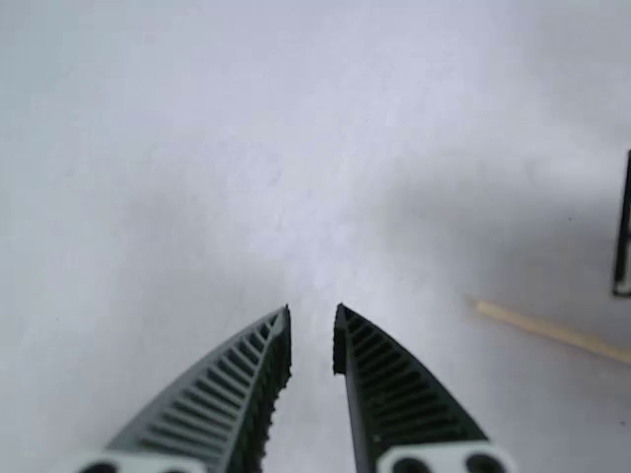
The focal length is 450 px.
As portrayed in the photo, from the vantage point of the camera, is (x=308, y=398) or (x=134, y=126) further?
(x=134, y=126)

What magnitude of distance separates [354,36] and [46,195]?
0.523 ft

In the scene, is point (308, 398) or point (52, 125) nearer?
point (308, 398)

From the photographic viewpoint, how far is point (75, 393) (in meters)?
0.170

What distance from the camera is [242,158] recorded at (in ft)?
0.649

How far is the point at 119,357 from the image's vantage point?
0.173 metres

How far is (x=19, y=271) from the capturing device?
191mm

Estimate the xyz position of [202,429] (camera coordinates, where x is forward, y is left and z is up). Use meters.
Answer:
(0.083, 0.019, -0.037)

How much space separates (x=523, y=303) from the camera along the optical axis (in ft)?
0.541

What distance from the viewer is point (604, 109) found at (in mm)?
189

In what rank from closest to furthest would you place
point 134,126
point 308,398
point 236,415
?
point 236,415
point 308,398
point 134,126

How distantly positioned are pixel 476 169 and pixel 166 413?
0.495ft

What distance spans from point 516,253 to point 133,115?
178mm

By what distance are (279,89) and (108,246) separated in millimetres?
103

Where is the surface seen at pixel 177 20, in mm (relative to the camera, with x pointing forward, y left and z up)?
(232, 66, 108)

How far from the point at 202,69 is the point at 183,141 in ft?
0.132

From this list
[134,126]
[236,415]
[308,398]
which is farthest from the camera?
[134,126]

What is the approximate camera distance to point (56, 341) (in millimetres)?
178

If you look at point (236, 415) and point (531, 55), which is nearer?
point (236, 415)

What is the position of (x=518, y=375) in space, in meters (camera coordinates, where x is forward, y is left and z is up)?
(0.157, -0.074, -0.051)

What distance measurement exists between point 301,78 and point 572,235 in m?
0.132

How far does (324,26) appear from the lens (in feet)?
0.720

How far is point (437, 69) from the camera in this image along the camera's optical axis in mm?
204
